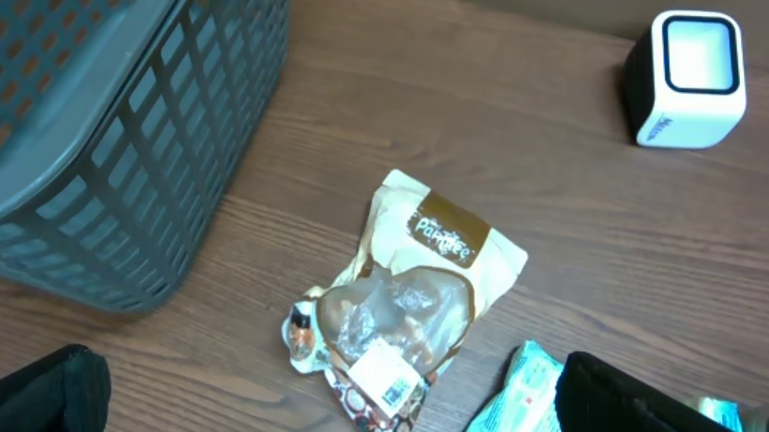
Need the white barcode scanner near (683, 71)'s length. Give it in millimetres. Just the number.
144
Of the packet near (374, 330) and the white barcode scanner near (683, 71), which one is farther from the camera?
white barcode scanner
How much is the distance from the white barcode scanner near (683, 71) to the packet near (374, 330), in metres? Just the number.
0.410
